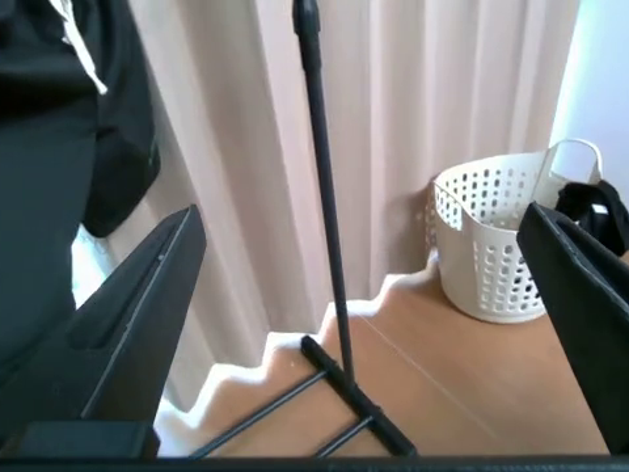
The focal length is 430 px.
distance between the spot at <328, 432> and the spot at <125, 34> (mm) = 831
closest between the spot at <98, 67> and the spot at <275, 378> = spot at <98, 67>
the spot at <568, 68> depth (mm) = 1242
